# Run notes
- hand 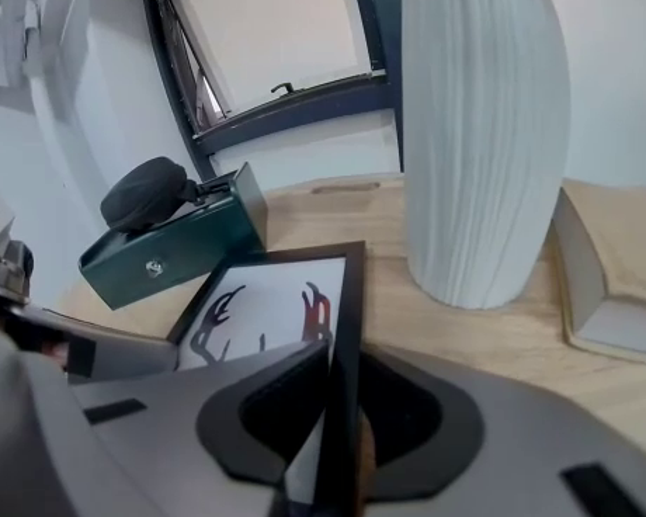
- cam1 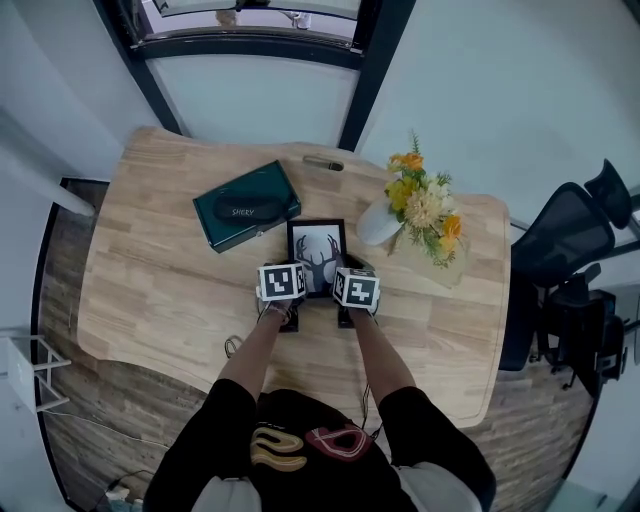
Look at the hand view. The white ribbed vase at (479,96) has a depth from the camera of 50 mm.
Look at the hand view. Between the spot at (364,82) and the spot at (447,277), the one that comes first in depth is the spot at (447,277).
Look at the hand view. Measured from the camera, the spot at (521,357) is 77 mm away.
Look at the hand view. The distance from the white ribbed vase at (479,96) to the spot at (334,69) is 786 mm.
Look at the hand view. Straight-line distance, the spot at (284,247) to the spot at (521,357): 218 mm.
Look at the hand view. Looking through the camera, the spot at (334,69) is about 571 mm away.
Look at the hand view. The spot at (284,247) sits 229 mm from the camera.
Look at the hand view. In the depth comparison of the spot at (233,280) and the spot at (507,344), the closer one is the spot at (507,344).
